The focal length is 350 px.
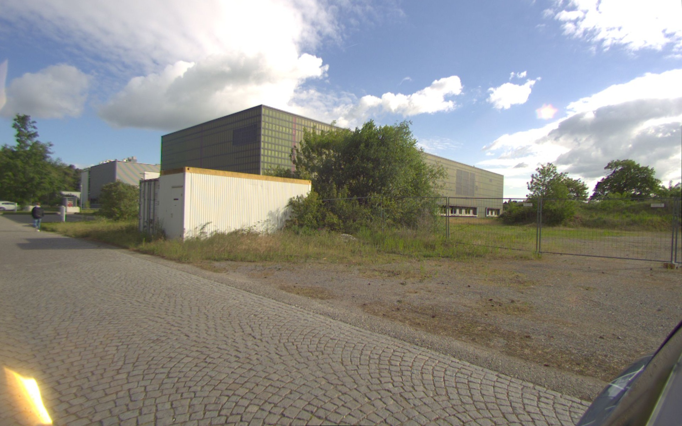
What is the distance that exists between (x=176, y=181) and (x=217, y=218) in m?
1.98

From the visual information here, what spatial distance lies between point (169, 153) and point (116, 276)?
4189cm

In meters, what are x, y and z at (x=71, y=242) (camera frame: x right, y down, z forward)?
(-10.03, 1.24, 13.36)

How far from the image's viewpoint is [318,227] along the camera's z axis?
53.8 ft

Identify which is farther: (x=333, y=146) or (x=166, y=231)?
(x=333, y=146)

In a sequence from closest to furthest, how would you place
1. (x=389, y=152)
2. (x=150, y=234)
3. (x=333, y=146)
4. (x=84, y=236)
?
(x=150, y=234) < (x=84, y=236) < (x=389, y=152) < (x=333, y=146)

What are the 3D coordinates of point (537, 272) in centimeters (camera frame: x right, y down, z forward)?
(505, 155, 886)

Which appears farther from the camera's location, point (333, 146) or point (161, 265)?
point (333, 146)

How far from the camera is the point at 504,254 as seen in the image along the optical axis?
11937 mm

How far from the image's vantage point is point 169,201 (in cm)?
1343

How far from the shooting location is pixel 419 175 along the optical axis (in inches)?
816

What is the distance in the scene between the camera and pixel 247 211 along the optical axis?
1441 cm

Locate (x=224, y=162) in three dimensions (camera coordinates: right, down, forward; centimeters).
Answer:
(-1136, -454, 3581)

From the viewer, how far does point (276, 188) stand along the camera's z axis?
15.5 metres

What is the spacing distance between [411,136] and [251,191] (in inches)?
391

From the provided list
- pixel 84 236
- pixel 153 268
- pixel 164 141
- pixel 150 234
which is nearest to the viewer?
pixel 153 268

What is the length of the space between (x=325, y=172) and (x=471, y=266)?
12862mm

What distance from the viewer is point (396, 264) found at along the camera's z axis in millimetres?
9522

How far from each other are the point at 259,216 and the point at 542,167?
44626 mm

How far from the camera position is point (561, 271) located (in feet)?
29.6

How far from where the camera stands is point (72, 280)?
6863 millimetres

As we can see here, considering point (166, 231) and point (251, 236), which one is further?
point (166, 231)

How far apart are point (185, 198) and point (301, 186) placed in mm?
5494
